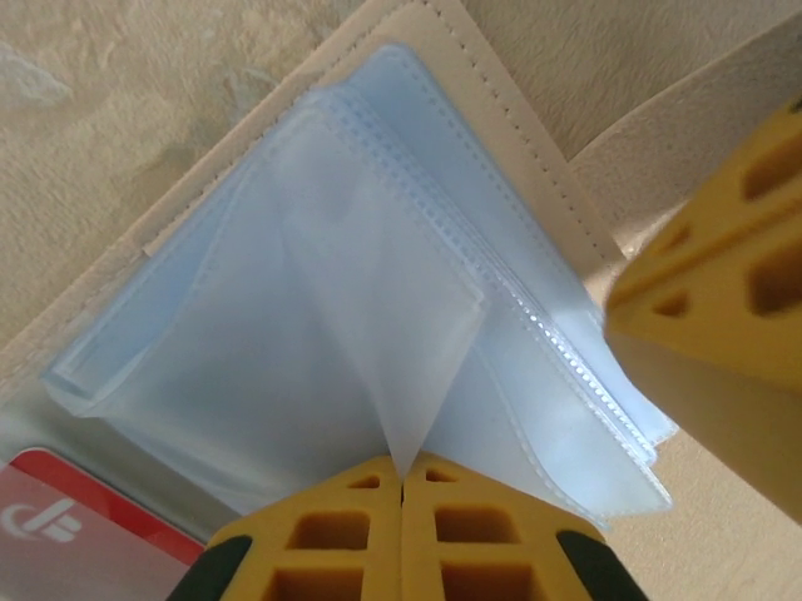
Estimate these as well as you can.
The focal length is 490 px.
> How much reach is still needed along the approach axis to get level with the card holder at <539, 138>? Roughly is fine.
around 0.02 m
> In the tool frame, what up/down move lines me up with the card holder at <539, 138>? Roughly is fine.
up: 0.06 m
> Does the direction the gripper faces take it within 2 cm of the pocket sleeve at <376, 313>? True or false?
false
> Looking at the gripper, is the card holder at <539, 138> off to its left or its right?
right
